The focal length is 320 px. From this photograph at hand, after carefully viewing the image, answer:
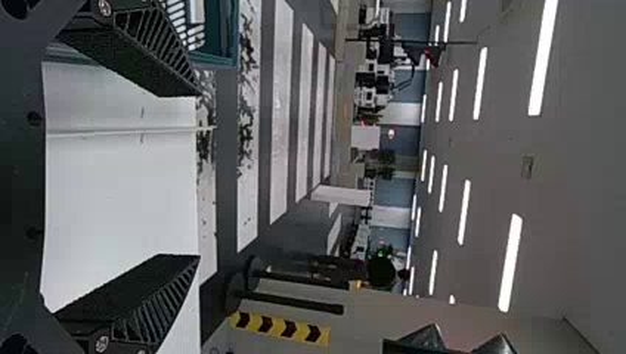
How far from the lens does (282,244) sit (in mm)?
3759

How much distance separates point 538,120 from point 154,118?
13.280 feet

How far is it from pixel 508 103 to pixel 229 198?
13.118 ft

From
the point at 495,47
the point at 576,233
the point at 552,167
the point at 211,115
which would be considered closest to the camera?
the point at 211,115

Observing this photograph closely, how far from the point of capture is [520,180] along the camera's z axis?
3.77 metres

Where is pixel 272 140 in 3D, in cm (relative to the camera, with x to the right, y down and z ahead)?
(-40.0, -34.1, 315.3)

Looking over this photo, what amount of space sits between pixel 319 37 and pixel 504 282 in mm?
4114

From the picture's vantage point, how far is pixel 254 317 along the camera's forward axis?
2515 millimetres

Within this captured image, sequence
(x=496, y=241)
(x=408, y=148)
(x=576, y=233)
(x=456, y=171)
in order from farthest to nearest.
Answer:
1. (x=408, y=148)
2. (x=456, y=171)
3. (x=496, y=241)
4. (x=576, y=233)

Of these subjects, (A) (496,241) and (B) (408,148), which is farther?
(B) (408,148)

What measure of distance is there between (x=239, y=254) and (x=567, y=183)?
291.9 centimetres

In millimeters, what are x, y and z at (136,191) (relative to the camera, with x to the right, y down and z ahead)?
(-264, 23, 475)

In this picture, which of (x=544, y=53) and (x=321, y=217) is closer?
(x=544, y=53)

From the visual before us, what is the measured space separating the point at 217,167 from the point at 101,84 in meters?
1.81

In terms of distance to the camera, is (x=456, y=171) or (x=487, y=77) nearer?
(x=487, y=77)

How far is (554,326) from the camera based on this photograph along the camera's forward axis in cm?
255.9

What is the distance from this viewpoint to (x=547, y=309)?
2927mm

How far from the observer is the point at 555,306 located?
9.173ft

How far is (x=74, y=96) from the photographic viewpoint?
14.85 inches

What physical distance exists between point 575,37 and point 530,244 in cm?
204.5

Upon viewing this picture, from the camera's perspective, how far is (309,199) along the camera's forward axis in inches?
194.48

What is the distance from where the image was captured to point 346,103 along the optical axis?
7.40 meters

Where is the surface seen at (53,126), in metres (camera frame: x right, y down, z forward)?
(-0.291, -0.056, 0.355)
